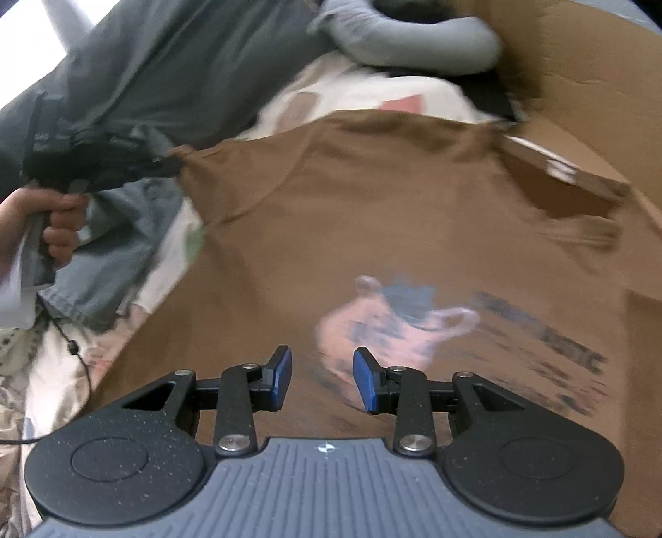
[request] What's farther from the viewpoint: the surface at 246,121 or the surface at 155,307? Answer in JSON.
[reply] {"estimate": "surface at 246,121"}
[request] Checking: how far is the surface at 538,301 from my camera right now in millimetres? Answer in JSON.
[reply] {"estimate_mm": 194}
[request] Judging from the image, how far is the surface at 106,330 from the surface at 246,121 in millimetres? Answer in JSON.
[reply] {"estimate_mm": 417}
